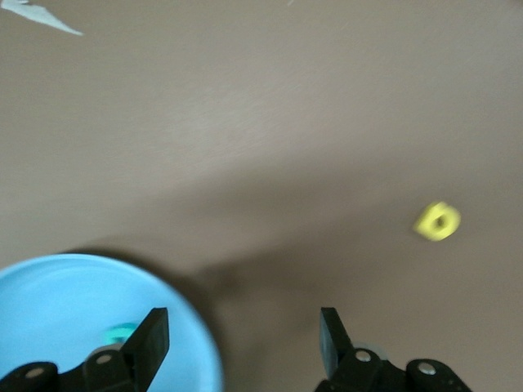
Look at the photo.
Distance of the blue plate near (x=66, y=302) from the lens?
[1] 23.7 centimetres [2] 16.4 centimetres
[1] 23.7 centimetres
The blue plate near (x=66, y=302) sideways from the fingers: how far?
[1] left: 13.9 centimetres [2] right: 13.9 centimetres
[1] left: 13.9 centimetres
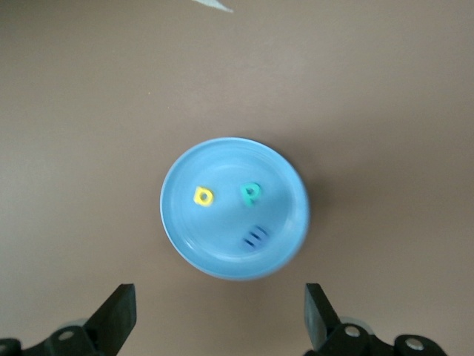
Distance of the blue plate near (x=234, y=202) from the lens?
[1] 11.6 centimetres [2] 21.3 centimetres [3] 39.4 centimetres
[3] 39.4 centimetres
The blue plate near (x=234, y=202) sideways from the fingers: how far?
Right: 0.3 centimetres.
